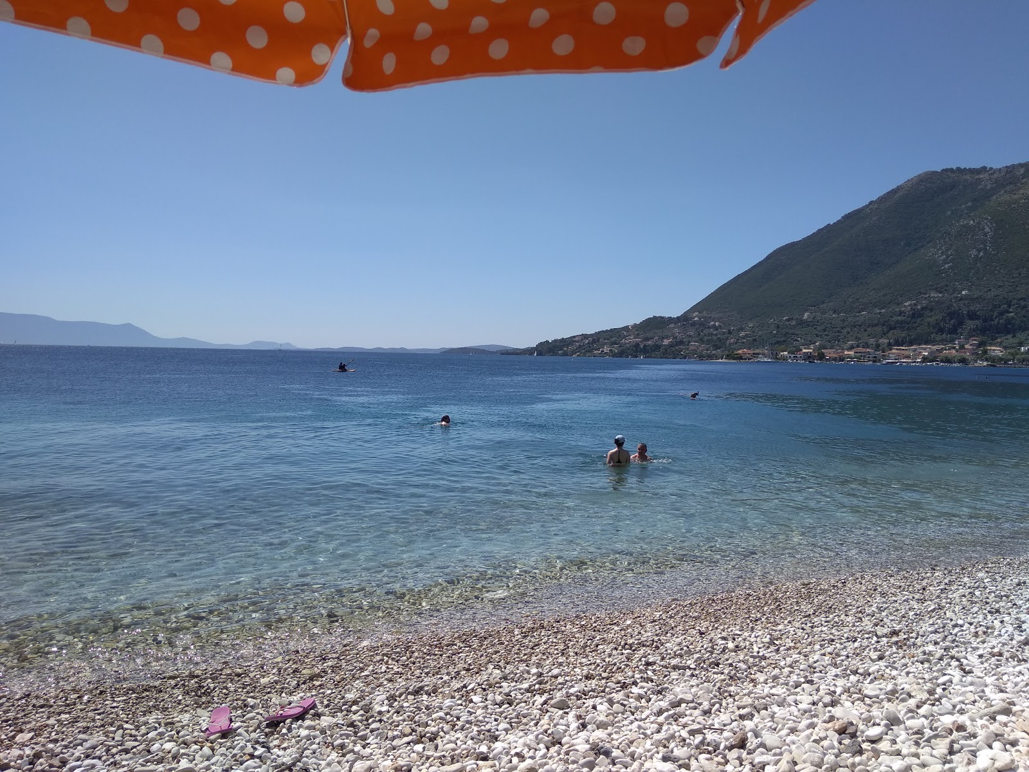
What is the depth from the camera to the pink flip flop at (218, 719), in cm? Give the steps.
Opposite edges: (218, 707), (218, 734)
Real span across the view ≈ 24.0 cm
Apparent span = 734 − 707 = 27 px
Focal length ≈ 570 px
Depth = focal length × real span ÷ apparent span = 570 × 24.0 ÷ 27 = 506.7 cm
